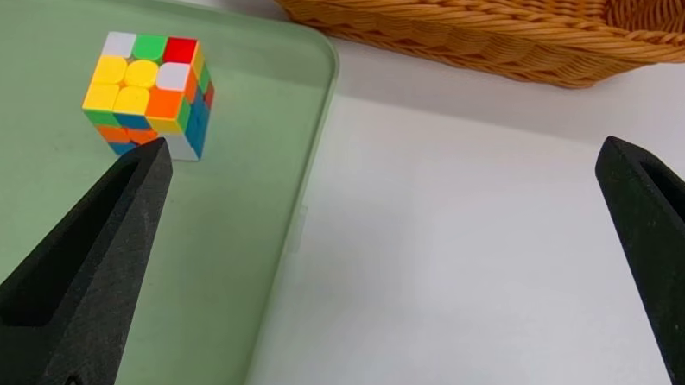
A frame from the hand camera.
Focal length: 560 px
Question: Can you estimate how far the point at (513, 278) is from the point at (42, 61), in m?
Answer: roughly 0.348 m

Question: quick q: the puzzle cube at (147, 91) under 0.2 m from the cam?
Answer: nope

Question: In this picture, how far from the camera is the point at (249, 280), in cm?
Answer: roughly 32.9 cm

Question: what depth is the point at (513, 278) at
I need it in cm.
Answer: roughly 33.5 cm

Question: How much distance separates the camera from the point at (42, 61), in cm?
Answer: roughly 38.8 cm

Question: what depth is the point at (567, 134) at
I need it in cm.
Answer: roughly 37.6 cm

